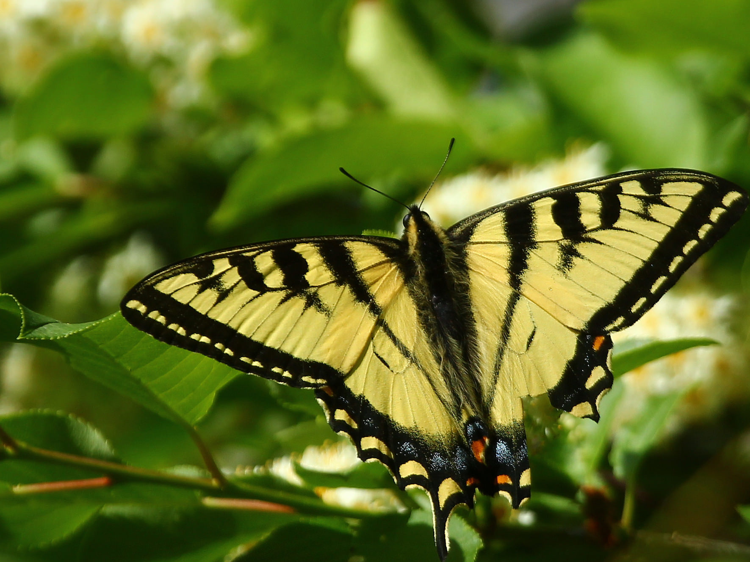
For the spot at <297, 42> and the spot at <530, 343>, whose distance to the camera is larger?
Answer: The spot at <297, 42>.
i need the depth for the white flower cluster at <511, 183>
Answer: 7.5 in.
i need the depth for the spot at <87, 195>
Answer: 9.4 in.
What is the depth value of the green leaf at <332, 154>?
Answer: 7.5 in.
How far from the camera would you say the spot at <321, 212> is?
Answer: 8.5 in.
